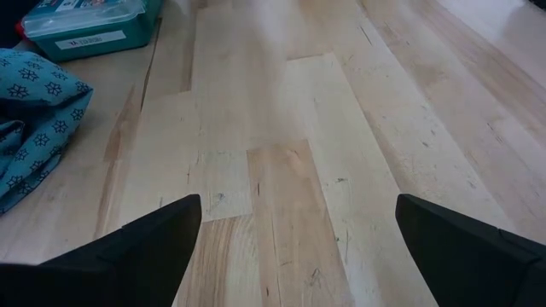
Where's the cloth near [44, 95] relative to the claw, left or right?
left

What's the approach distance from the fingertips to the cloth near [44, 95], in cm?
9.7

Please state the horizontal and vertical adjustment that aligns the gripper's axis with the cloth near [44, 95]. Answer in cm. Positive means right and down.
(-17.2, -3.0)

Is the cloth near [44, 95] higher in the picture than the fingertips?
yes

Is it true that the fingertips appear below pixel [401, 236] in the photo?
no

